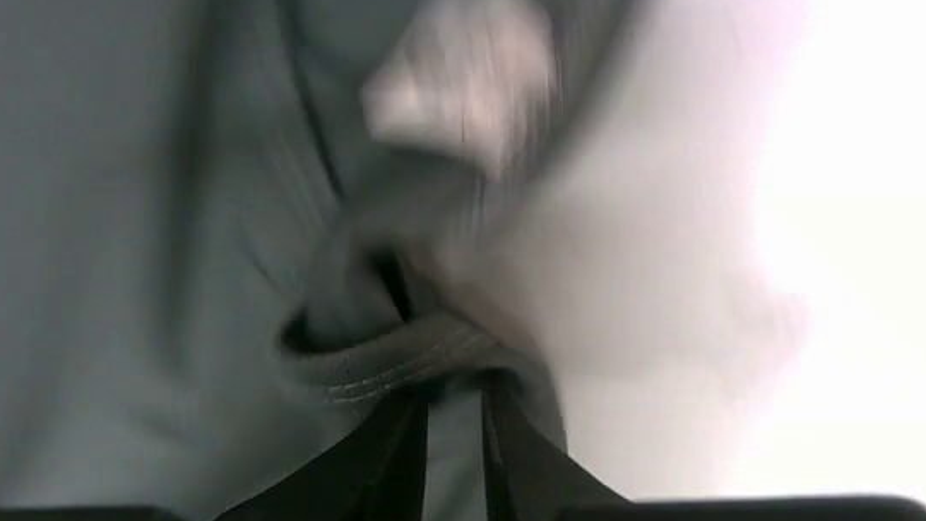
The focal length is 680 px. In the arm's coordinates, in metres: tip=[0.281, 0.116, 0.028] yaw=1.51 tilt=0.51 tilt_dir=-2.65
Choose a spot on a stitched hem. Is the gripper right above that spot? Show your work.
Stitched hem: pixel (379, 362)
Spot straight below the gripper: (461, 371)
Gap right in the image ≈ -0.018 m
Gap up in the image ≈ 0.002 m
Image right, in the arm's axes = (cos(yaw), sin(yaw)) = (cos(1.51), sin(1.51)) = (0.061, 0.998)
Image up, in the arm's axes = (-sin(yaw), cos(yaw)) = (-0.998, 0.061)
Move = gap right · image right + gap up · image up = -0.018 · (0.061, 0.998) + 0.002 · (-0.998, 0.061) = (-0.003, -0.018) m
Target = tip + move = (0.281, 0.116) + (-0.003, -0.018) = (0.278, 0.098) m
Distance to move = √((-0.003)² + (-0.018)²) = 0.018 m
Lined up (within 0.02 m)? 0.018 < 0.02, so yes
